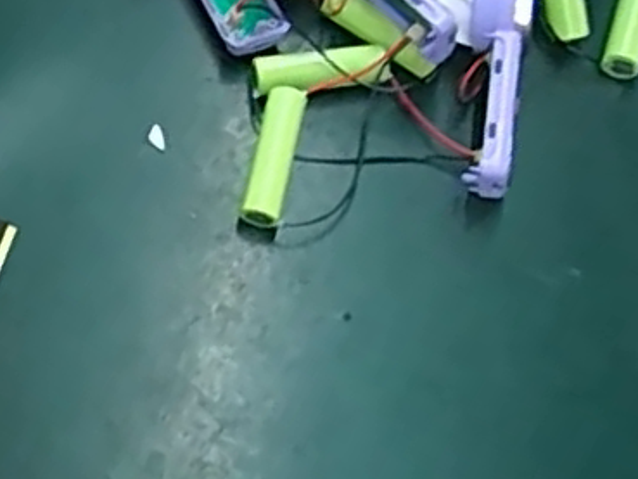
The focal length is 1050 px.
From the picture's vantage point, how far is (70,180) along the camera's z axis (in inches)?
14.23

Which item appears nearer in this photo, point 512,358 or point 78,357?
point 78,357

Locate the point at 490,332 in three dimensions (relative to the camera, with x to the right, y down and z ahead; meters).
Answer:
(0.058, 0.031, 0.370)

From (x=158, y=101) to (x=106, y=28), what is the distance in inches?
1.66

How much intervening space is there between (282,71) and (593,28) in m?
0.126

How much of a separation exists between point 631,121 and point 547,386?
4.47 inches

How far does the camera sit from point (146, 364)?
340mm

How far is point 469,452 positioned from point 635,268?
9.5cm

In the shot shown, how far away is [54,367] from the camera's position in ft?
1.080

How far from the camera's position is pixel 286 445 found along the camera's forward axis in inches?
13.34

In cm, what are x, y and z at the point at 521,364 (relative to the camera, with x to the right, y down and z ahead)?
(6.7, 4.1, 36.8)

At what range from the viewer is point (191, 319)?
0.350 metres

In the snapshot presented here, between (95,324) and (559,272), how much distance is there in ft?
0.534

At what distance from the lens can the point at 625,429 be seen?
1.197 ft

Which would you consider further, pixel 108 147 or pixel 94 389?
pixel 108 147

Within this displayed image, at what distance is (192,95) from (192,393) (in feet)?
0.371

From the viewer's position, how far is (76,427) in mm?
324

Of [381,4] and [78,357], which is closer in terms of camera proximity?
[78,357]

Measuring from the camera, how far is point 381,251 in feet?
1.230

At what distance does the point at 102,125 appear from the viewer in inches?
14.84

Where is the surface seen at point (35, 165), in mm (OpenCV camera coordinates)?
(-99, -26, 361)
